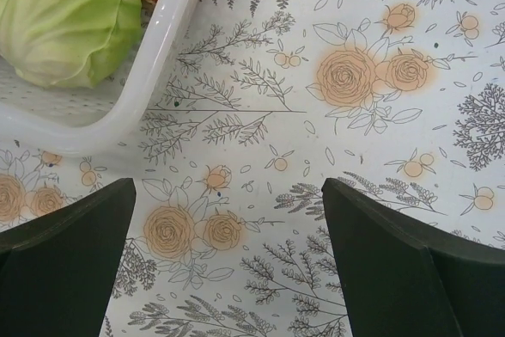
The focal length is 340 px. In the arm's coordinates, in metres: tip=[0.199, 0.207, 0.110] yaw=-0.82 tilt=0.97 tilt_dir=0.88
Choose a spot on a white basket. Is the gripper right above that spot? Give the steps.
White basket: pixel (80, 122)
Spot straight below the gripper: (254, 182)
Gap right in the picture ~ -0.077 m
Gap up in the picture ~ 0.031 m
Picture right, in the arm's axes = (cos(yaw), sin(yaw)) = (cos(-0.82), sin(-0.82)) = (0.682, -0.731)
Picture up, in the arm's axes = (-sin(yaw), cos(yaw)) = (0.731, 0.682)
Move = gap right * picture right + gap up * picture up = -0.077 * (0.682, -0.731) + 0.031 * (0.731, 0.682) = (-0.030, 0.077) m
New position = tip + move = (0.199, 0.207) + (-0.030, 0.077) = (0.169, 0.284) m
Length of the move = sqrt((-0.030)**2 + 0.077**2) = 0.083 m
Lined up (within 0.02 m)? 0.083 >= 0.02, so no
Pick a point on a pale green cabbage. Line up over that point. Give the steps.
Pale green cabbage: pixel (57, 6)
Spot straight below the gripper: (254, 182)
Gap right in the picture ~ -0.097 m
Gap up in the picture ~ 0.096 m
Picture right, in the arm's axes = (cos(yaw), sin(yaw)) = (cos(-0.82), sin(-0.82)) = (0.682, -0.731)
Picture up, in the arm's axes = (-sin(yaw), cos(yaw)) = (0.731, 0.682)
Move = gap right * picture right + gap up * picture up = -0.097 * (0.682, -0.731) + 0.096 * (0.731, 0.682) = (0.004, 0.136) m
New position = tip + move = (0.199, 0.207) + (0.004, 0.136) = (0.203, 0.343) m
Length of the move = sqrt(0.004**2 + 0.136**2) = 0.136 m
Lined up before moving (within 0.02 m)? 0.136 >= 0.02, so no
